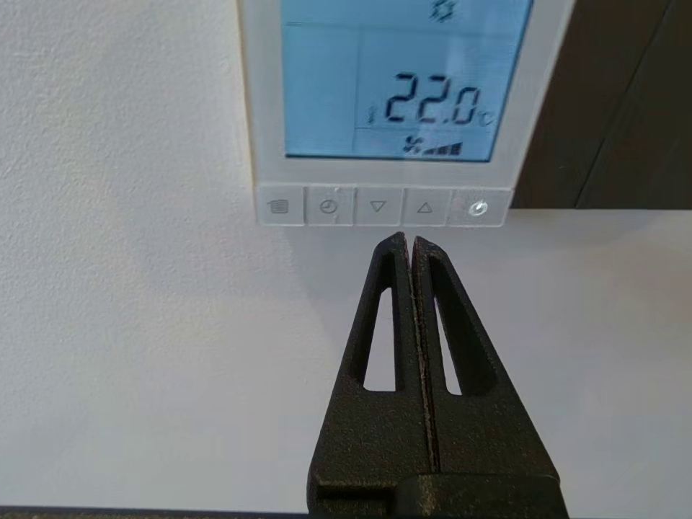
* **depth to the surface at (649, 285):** 21.1cm
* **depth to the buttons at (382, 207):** 15.5cm
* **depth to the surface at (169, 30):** 13.3cm
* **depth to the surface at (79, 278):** 18.1cm
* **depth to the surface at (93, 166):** 15.6cm
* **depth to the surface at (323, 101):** 13.2cm
